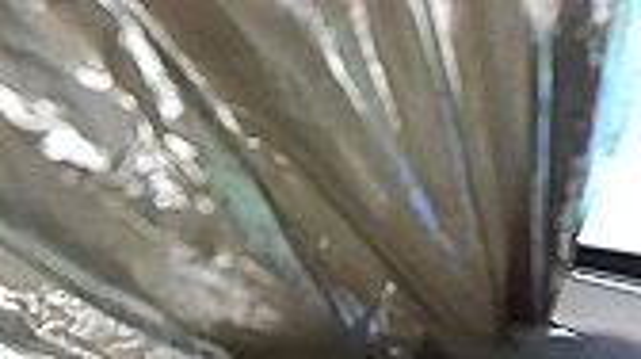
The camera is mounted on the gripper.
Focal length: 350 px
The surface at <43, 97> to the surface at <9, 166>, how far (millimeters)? I'd say 18 millimetres.
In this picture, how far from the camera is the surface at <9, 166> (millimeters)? 81 millimetres or so.
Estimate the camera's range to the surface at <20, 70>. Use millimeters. About 80 millimetres.
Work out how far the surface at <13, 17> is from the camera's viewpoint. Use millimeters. It's about 77 millimetres away.
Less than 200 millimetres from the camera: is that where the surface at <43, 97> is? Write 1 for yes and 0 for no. 1
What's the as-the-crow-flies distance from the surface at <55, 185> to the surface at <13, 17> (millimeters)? About 39 millimetres, straight-line.
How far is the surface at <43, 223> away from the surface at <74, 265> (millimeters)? roughly 14 millimetres
